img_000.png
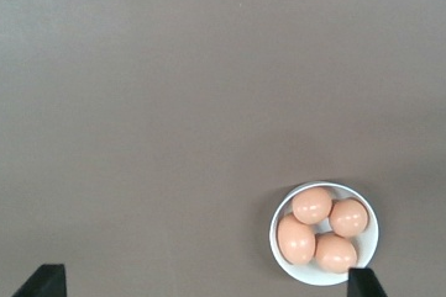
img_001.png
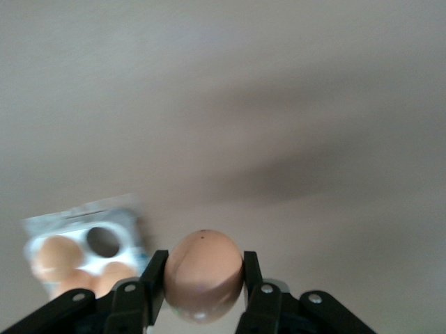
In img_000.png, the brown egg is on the right.
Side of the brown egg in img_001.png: left.
